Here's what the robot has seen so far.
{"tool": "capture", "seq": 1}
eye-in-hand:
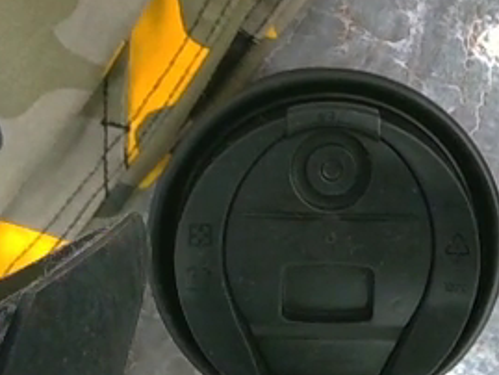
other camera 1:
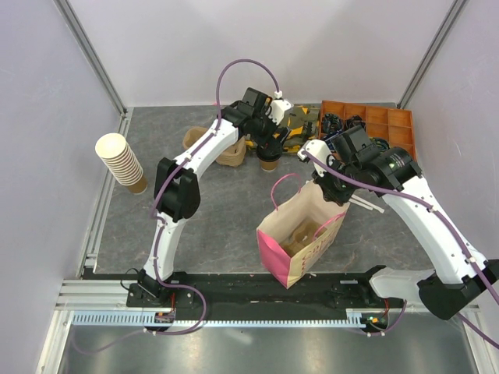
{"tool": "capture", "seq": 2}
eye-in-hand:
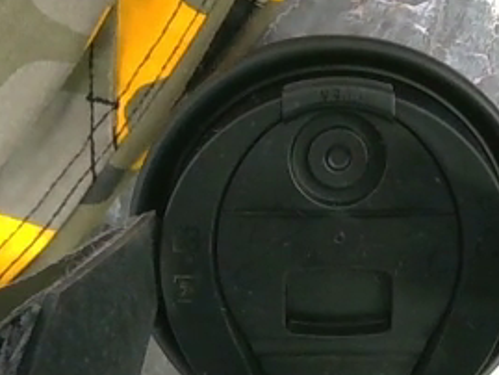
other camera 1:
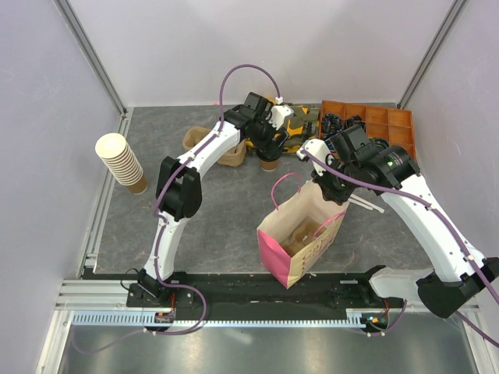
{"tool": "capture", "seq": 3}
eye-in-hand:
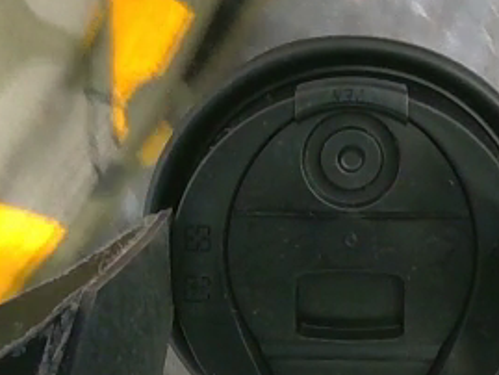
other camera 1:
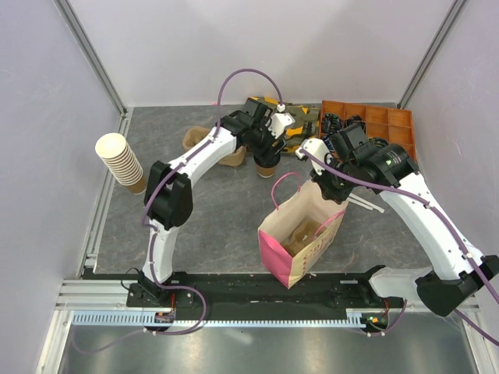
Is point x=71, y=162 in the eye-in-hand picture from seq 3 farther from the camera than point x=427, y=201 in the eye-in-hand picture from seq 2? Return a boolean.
True

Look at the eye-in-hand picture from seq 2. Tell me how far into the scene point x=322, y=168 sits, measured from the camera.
Approximately 0.140 metres.

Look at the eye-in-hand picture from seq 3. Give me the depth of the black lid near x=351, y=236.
Approximately 0.139 metres.

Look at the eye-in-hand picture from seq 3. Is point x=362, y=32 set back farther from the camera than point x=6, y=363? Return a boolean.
True

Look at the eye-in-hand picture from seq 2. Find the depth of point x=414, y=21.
Approximately 0.231 metres.

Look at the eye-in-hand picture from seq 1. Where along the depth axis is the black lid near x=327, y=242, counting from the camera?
Approximately 0.168 metres.

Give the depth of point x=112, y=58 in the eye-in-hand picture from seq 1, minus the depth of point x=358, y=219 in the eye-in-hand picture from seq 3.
0.097 metres.

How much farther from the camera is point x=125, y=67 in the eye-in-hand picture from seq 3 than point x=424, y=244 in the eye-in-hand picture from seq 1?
0.053 metres.

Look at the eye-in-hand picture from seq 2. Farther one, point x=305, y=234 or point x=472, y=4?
Point x=472, y=4.

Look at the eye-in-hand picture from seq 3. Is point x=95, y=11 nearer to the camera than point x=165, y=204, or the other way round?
Point x=165, y=204.

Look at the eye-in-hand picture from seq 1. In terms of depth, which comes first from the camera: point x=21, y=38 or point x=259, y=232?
Point x=259, y=232.

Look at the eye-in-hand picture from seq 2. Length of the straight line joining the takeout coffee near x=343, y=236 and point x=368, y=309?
Approximately 0.016 metres.

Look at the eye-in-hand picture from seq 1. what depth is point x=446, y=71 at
Approximately 0.259 metres.

